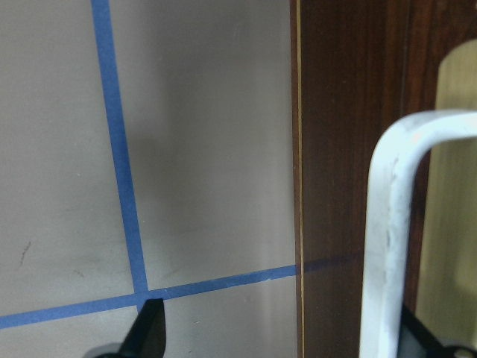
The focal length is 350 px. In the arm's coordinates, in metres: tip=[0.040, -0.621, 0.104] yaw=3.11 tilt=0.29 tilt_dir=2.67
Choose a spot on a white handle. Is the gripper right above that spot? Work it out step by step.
White handle: pixel (401, 147)
Where the gripper would land: (220, 224)
Error right in the picture ≈ 0.025 m
Error up in the picture ≈ 0.078 m
Picture right, in the arm's axes = (cos(yaw), sin(yaw)) = (cos(3.11), sin(3.11)) = (-1.000, 0.032)
Picture up, in the arm's axes = (-sin(yaw), cos(yaw)) = (-0.032, -1.000)
Move = error right · picture right + error up · picture up = 0.025 · (-1.000, 0.032) + 0.078 · (-0.032, -1.000) = (-0.027, -0.077) m
Target = tip + move = (0.040, -0.621) + (-0.027, -0.077) = (0.013, -0.698) m
Distance to move = √((-0.027)² + (-0.077)²) = 0.082 m
Lined up (within 0.02 m)? 0.082 ≥ 0.02, so no
